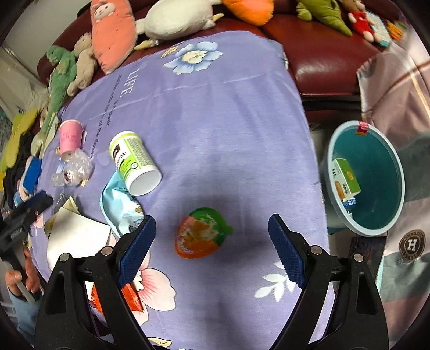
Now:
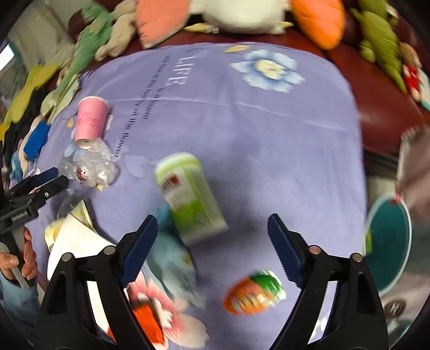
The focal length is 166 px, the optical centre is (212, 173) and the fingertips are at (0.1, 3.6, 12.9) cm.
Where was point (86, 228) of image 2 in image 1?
[74, 213]
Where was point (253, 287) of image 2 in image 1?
[190, 220]
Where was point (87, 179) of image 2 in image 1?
[72, 179]
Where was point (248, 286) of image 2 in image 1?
[188, 222]
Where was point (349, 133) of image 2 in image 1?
[267, 75]
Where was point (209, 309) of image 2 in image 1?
[167, 259]
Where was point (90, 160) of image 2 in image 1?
[72, 163]
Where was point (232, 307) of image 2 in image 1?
[181, 249]
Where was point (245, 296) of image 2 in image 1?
[185, 231]
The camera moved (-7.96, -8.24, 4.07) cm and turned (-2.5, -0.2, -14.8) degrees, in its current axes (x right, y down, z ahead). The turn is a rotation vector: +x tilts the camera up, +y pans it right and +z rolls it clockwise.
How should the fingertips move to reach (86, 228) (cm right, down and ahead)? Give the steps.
Same point in image 1: (74, 213)
Lens distortion: too large to triangulate
Depth by eye ≈ 17.8 cm
Right of the camera ≈ -18.2 cm
Down from the camera ≈ 7.9 cm
From the fingertips = (right, down, depth) - fingertips = (-18.2, 7.9, 17.8) - (0.1, 3.6, 12.9) = (-18.3, 4.3, 4.9) cm
Between the fingers? no
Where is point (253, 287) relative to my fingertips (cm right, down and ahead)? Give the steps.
Same point in image 1: (190, 220)
Lens distortion: too large to triangulate
Depth by eye ≈ 14.0 cm
Right of the camera ≈ 4.4 cm
Down from the camera ≈ 11.9 cm
From the fingertips = (right, down, depth) - fingertips = (4.4, 11.9, 14.0) - (0.1, 3.6, 12.9) = (4.3, 8.3, 1.1) cm
Between the fingers? no
